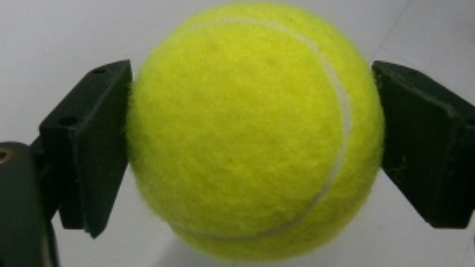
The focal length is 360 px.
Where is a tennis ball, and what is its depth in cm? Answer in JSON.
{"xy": [254, 123], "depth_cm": 7.9}
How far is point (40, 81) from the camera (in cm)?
20.5
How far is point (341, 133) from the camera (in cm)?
8.1
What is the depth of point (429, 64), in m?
0.24
